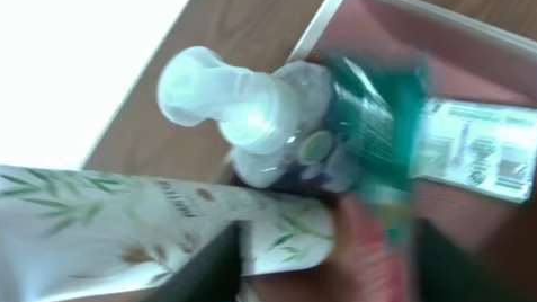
how far is the hand from the bottle at (268,108) at the finger tips
In cm, please. Number only. -> 9.3
